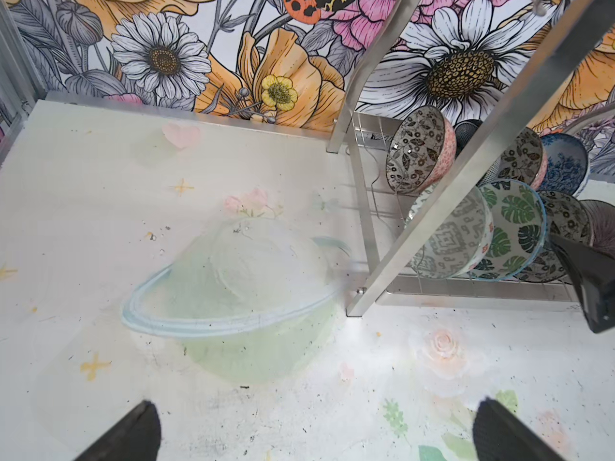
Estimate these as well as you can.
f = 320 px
The estimated depth of pixel <33, 237> from the camera is 36.5 cm.
From the viewpoint, pixel <564, 366> is farther than pixel <212, 426> by approximately 11.5 cm.
In camera coordinates, pixel <249, 201> has a depth of 45.4 cm.
The scene depth at pixel <4, 224> is 36.6 cm.
As far as I can tell, pixel <564, 344> is 44.0 cm from the camera.
Pixel <370, 281> lies at roughly 33.7 cm from the camera.
A straight line from pixel <33, 237> to pixel <564, 366> would be 66.6 cm long.
